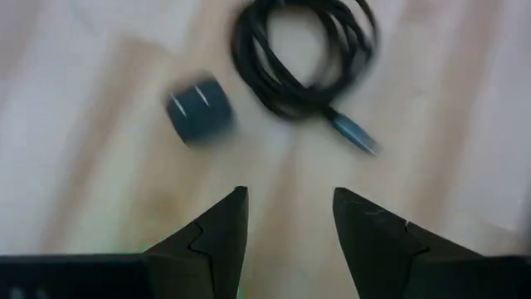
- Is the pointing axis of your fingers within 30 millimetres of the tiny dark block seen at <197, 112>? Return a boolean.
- False
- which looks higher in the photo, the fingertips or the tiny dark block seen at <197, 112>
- The tiny dark block seen at <197, 112>
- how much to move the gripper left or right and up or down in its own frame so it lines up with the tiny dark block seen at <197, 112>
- Left 47 millimetres, then up 27 millimetres
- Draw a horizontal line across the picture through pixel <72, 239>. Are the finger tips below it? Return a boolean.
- False
